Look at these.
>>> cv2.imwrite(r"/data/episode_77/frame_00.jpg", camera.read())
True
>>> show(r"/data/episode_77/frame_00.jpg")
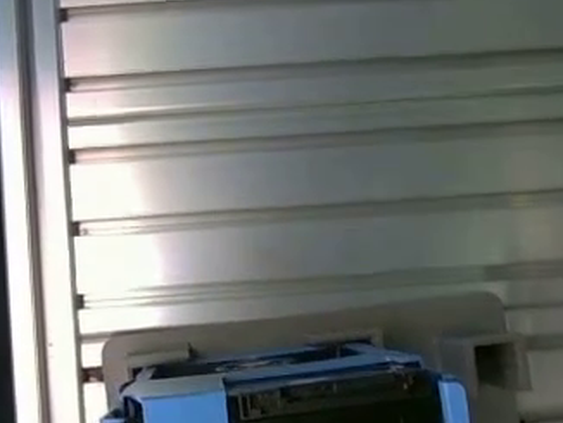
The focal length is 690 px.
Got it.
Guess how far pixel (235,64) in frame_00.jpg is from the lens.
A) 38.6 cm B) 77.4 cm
A)
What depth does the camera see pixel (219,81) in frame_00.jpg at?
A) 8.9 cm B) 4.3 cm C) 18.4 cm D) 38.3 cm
D)
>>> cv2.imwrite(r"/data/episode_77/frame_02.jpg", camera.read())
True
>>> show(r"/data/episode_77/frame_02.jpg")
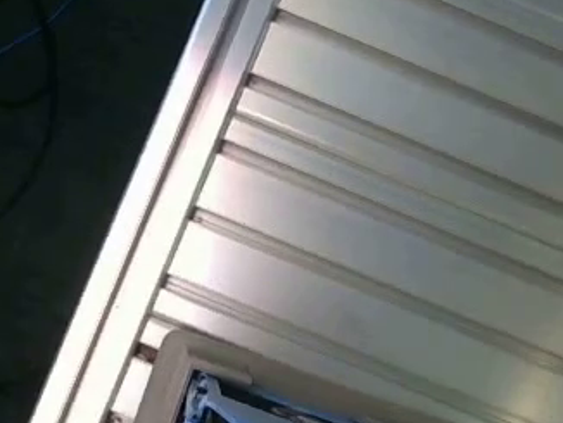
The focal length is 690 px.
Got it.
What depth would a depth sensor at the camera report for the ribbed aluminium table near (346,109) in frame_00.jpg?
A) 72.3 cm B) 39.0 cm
B)
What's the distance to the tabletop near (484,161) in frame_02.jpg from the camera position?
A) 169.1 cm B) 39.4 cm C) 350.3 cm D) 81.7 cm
B)
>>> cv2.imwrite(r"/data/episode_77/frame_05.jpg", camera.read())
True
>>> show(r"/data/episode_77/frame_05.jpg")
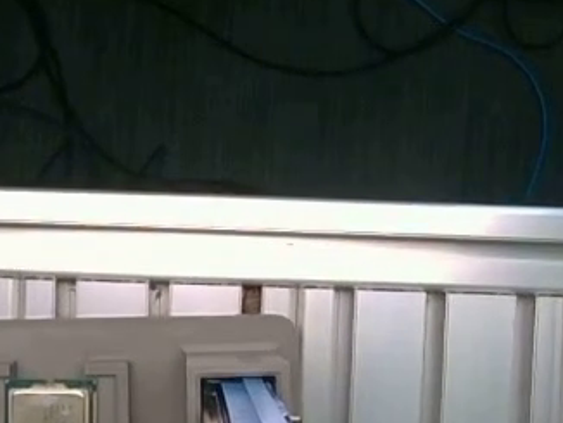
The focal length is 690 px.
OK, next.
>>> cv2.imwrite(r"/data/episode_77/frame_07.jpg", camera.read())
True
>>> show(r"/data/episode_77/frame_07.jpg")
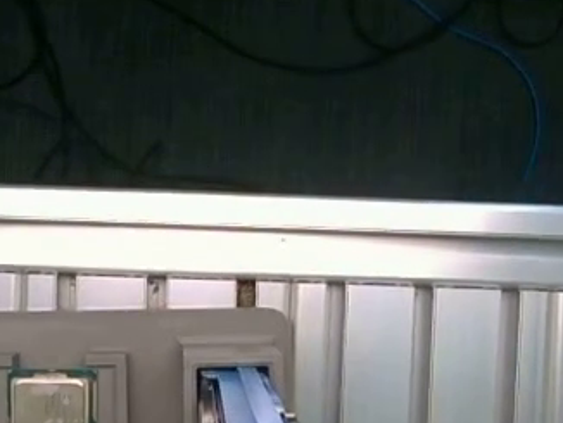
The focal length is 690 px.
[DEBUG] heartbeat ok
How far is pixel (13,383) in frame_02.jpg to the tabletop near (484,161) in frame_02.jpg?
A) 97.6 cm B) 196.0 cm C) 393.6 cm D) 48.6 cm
A)
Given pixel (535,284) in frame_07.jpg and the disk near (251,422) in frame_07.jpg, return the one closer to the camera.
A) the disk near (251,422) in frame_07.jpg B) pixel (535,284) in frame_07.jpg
A)
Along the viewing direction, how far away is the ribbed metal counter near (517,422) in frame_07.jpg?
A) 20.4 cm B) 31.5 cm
B)
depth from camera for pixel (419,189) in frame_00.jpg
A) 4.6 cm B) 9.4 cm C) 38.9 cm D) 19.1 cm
C)
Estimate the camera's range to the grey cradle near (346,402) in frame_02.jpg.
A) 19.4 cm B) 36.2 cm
B)
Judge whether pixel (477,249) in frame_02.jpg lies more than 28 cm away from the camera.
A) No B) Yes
B)
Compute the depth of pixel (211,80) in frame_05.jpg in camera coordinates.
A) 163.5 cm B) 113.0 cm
B)
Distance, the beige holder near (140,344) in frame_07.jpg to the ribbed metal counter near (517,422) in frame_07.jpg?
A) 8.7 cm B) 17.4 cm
B)
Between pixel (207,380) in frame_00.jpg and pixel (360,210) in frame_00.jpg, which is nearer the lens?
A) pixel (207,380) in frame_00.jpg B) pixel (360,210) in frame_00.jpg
A)
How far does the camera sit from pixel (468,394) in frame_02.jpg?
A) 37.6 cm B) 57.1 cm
A)
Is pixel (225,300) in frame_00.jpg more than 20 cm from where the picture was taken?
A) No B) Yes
B)
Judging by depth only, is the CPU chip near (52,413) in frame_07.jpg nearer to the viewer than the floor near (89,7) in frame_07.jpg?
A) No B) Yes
B)
